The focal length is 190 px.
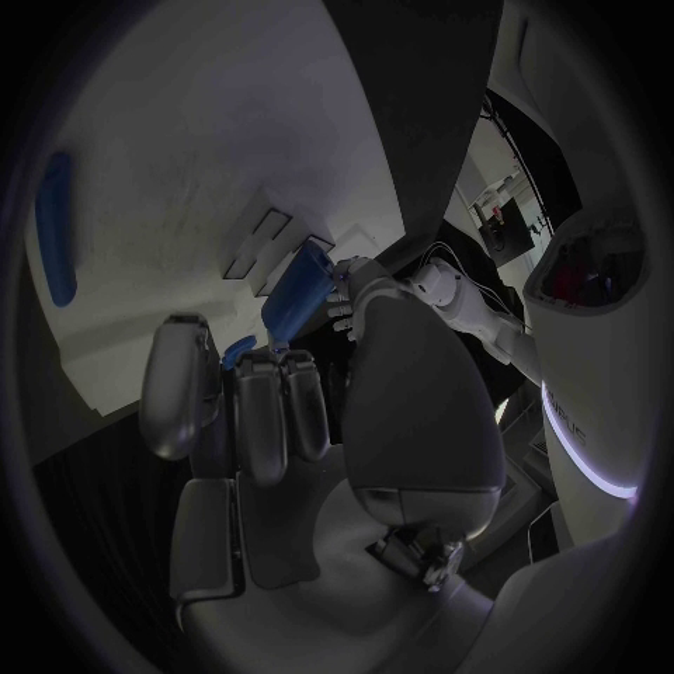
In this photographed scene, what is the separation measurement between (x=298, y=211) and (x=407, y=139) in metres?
0.091

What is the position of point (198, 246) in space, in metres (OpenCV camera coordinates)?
(-0.076, -0.041, 0.088)

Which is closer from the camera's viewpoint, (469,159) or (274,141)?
(274,141)

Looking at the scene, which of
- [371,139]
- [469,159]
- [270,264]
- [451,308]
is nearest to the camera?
[371,139]

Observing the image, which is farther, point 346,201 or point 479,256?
point 479,256

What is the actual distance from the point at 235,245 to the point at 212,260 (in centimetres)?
2.2

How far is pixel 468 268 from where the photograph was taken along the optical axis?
1.048 metres

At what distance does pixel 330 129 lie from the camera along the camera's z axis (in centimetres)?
7.4

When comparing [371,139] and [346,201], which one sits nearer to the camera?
[371,139]

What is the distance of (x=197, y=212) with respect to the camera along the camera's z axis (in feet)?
0.232

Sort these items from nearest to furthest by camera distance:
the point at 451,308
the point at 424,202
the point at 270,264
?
1. the point at 270,264
2. the point at 424,202
3. the point at 451,308

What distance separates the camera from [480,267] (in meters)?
1.047

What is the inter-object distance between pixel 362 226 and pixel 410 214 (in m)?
0.094

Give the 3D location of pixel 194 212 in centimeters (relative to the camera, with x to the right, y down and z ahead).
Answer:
(-6.6, -4.8, 6.9)

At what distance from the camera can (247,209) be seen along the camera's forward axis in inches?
3.50

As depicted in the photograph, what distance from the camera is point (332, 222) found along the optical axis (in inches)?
5.97

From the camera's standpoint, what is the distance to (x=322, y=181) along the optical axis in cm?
10.4

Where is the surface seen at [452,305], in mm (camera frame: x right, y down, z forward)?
(294, -61, 403)

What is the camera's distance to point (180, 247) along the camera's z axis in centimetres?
7.9

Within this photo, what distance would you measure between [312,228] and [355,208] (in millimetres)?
59

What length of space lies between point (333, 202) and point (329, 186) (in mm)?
19

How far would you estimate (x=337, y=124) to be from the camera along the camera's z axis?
72 mm

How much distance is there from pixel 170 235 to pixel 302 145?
0.244 ft
